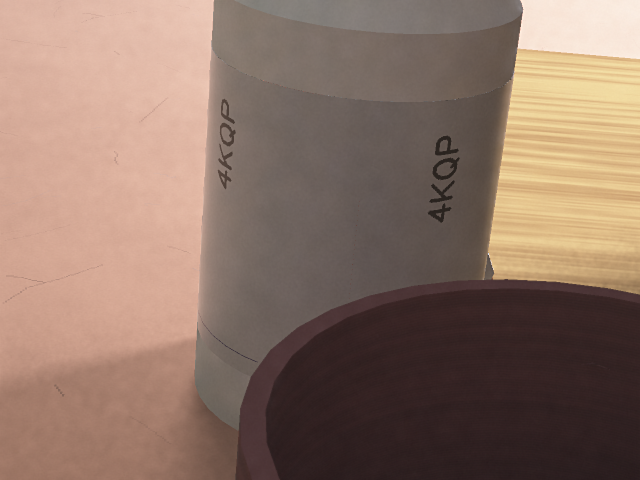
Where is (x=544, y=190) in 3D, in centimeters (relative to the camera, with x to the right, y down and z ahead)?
(7.4, -1.6, 44.7)

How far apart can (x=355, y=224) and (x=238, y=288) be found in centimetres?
3.2

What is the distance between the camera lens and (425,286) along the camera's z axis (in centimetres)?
19.4

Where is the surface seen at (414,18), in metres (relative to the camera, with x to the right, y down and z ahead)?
(0.018, -0.042, 0.259)

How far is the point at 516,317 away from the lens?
0.198 meters

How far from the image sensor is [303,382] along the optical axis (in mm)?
178

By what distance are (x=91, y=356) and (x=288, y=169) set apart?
0.278 feet

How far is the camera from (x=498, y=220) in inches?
16.56

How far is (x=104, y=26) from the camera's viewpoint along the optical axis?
0.589m

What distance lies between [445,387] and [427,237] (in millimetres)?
81

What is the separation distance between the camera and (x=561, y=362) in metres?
0.201

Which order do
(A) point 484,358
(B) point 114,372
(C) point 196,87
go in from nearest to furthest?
(A) point 484,358 → (B) point 114,372 → (C) point 196,87

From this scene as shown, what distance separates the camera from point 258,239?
0.281 metres

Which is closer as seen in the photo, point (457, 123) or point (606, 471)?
point (606, 471)

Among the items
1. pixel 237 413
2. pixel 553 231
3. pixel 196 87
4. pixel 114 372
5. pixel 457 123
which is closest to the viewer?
pixel 457 123

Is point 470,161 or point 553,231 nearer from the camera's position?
point 470,161

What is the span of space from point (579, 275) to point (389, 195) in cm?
13.3

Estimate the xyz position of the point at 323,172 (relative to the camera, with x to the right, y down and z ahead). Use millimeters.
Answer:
(1, -13, 269)

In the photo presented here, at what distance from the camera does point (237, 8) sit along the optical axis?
269 mm

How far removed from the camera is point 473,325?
19.7 centimetres

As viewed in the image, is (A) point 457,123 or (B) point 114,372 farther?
(B) point 114,372
